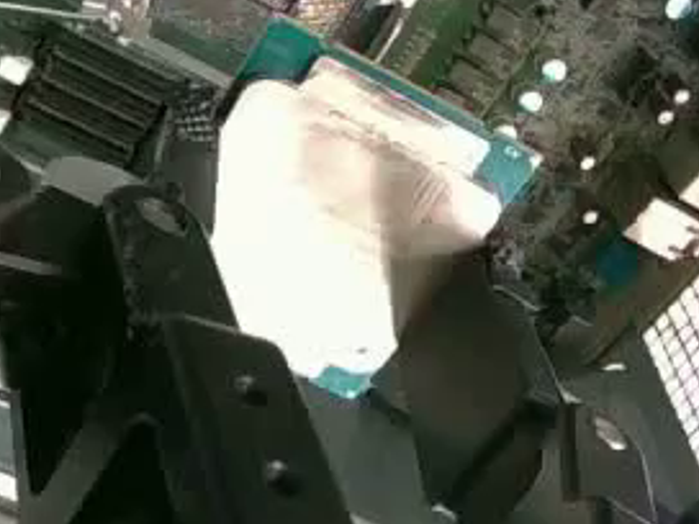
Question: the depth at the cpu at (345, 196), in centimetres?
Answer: 14.6

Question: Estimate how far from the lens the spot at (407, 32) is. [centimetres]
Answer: 32.8

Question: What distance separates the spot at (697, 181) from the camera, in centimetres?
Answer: 33.2

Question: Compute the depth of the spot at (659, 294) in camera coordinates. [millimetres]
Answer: 355

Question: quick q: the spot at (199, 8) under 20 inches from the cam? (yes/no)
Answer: Yes.

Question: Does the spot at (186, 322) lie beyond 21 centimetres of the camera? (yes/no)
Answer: No.

